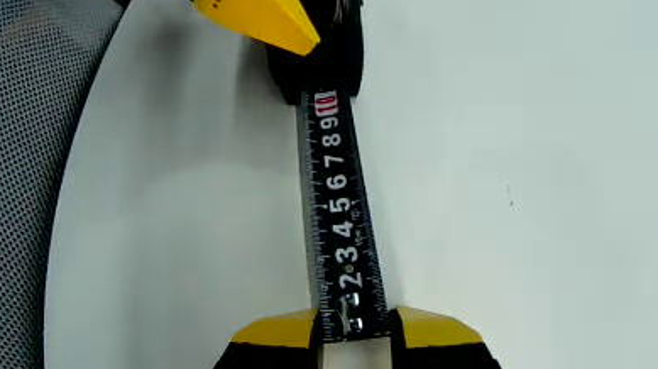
In reality, the tape measure at column 350, row 293 is 2cm wide.
